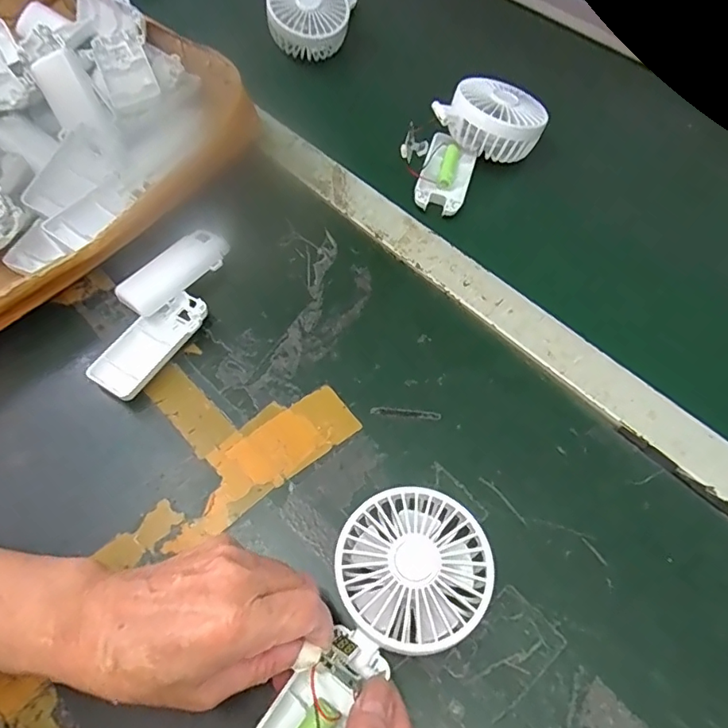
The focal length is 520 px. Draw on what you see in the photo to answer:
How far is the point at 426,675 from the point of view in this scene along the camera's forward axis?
0.994ft

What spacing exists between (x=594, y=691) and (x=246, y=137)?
504 millimetres

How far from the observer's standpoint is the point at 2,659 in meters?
0.236

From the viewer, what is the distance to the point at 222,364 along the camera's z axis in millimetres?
398

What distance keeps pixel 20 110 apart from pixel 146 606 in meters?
0.446

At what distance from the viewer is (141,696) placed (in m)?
0.231

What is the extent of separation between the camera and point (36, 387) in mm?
397

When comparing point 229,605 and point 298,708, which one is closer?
point 229,605

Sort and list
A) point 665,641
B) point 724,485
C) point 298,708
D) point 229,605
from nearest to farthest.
1. point 229,605
2. point 298,708
3. point 665,641
4. point 724,485

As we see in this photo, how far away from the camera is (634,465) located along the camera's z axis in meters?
0.363

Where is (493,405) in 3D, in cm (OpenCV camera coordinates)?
(9.6, 3.1, 38.4)

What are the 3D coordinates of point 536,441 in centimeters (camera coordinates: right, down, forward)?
(12.4, 5.6, 37.2)

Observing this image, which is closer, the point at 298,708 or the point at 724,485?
the point at 298,708

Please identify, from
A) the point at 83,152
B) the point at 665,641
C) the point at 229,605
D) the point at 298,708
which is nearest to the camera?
the point at 229,605

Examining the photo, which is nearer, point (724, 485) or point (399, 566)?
point (399, 566)

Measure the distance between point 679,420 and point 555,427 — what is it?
8.6 centimetres

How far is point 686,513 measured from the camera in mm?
349

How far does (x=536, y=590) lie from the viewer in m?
0.326

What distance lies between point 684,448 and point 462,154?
32.5 cm

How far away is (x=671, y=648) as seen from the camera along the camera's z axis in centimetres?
31.4

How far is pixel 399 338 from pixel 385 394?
0.050 m

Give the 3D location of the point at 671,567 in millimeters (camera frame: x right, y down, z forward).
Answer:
(199, 132, 334)

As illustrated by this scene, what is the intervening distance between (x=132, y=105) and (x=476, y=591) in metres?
0.500
